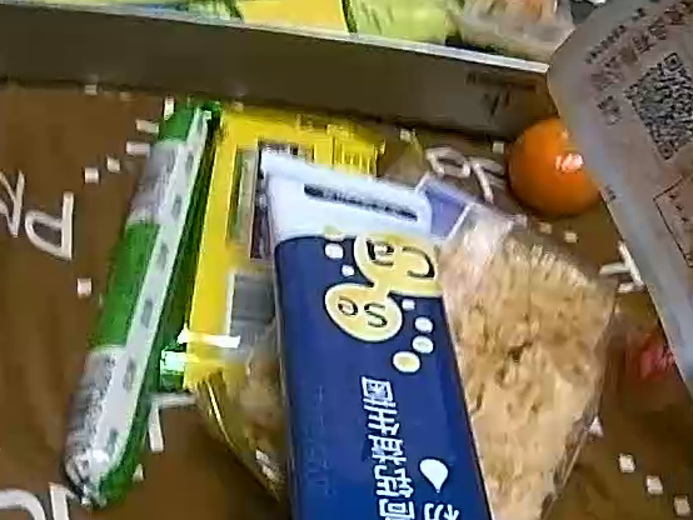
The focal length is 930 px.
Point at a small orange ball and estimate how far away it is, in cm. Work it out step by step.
Location: (551, 166)
Endpoints: (523, 131), (569, 217)
Span in pixels = sqrt((569 - 523)**2 + (217 - 131)**2) = 98 px
True span ~ 3.3 cm
Distance from the camera = focal length * true span / span in pixels = 930 * 3.3 / 98 = 31.3 cm
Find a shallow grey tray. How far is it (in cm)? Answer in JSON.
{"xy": [207, 66], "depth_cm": 29.7}
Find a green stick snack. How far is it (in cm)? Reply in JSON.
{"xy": [144, 298], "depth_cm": 22.1}
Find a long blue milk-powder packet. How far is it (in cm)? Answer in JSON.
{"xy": [394, 435], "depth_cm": 15.8}
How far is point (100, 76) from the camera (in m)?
0.295
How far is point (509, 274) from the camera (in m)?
0.239
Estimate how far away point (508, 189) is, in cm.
31.8
